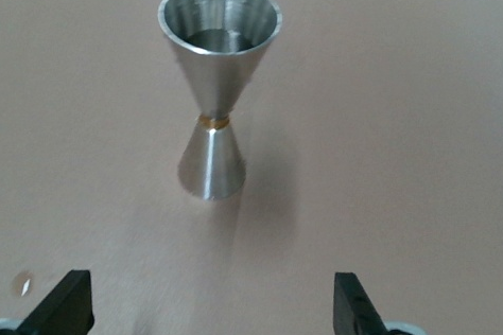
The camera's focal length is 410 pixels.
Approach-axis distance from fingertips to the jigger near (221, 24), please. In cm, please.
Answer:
3
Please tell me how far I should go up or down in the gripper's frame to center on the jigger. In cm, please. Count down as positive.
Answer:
-10
